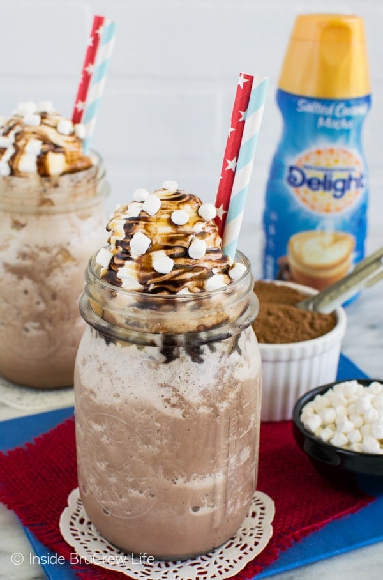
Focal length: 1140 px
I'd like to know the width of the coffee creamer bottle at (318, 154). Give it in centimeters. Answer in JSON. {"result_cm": 5.6}
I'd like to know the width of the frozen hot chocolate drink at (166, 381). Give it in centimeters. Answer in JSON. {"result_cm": 7.6}
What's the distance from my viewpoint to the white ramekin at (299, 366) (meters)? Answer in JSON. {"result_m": 0.613}
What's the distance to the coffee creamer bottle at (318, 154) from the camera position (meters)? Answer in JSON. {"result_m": 0.718}
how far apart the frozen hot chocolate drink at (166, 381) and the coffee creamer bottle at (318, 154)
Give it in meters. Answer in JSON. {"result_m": 0.298}
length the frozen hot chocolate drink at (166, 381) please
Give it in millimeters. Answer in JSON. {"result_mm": 155}
